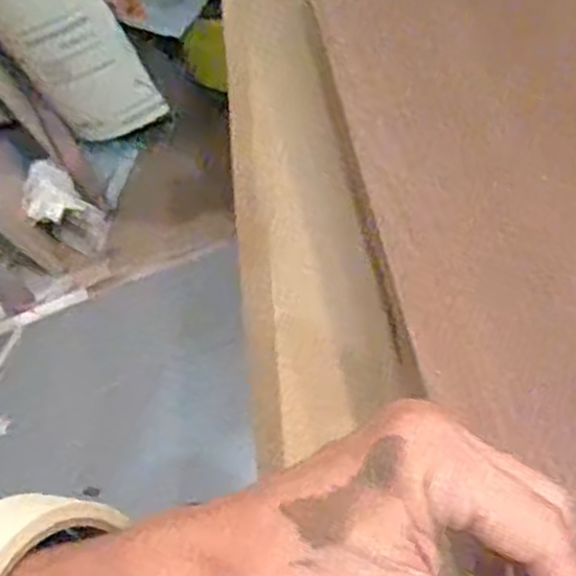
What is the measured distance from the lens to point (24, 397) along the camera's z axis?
107.1 centimetres

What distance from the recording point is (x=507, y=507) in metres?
0.214

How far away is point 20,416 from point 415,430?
3.046ft

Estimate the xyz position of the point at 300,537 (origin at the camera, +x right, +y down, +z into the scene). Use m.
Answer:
(0.003, 0.069, 0.216)

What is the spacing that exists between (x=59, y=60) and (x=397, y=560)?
105.0 cm

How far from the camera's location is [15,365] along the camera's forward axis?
3.538 feet

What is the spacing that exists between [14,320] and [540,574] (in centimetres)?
99.3

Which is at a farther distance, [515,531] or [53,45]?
[53,45]

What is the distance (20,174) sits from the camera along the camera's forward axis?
116.8 cm

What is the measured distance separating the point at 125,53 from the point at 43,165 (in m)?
0.192

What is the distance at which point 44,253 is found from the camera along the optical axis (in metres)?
1.143

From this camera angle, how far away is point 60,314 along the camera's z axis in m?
1.128

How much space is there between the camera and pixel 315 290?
48.8cm

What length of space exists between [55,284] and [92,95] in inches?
10.02

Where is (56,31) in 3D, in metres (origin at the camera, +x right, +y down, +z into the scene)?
(-0.279, -0.305, 1.124)

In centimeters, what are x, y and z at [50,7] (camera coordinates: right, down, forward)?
(-27.8, -32.4, 109.7)

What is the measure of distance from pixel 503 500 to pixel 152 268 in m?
0.970

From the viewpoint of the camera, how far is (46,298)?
112.9cm

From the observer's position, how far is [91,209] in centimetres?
111.1
